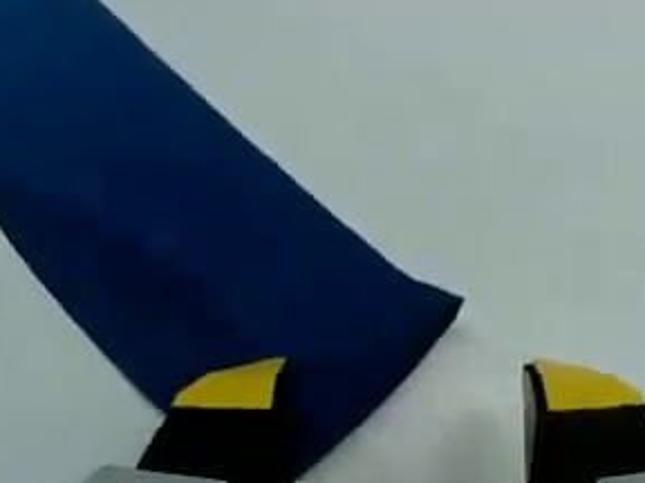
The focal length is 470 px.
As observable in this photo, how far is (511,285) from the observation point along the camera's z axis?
0.158m

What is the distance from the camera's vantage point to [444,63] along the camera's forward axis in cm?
23.9

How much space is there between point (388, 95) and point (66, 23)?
0.197 metres

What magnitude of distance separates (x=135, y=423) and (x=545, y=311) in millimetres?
137

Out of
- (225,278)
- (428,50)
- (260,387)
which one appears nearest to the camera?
(260,387)

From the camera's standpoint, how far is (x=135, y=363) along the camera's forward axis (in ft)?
0.434

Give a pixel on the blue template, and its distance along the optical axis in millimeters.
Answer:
[153,206], 162 millimeters

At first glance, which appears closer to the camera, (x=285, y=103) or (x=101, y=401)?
(x=101, y=401)

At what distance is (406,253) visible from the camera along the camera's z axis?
0.538 ft

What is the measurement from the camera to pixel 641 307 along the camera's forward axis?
15.3 cm

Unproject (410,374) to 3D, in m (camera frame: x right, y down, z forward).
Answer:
(0.025, 0.041, 0.139)

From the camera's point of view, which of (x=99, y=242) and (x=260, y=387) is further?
(x=99, y=242)

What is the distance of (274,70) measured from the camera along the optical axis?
22.1cm

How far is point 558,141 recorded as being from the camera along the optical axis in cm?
20.7

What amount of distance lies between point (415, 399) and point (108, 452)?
0.091 m

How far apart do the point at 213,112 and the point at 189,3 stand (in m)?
0.114

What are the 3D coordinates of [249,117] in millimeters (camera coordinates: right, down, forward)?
(-33, -53, 200)

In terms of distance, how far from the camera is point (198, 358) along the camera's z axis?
134 millimetres
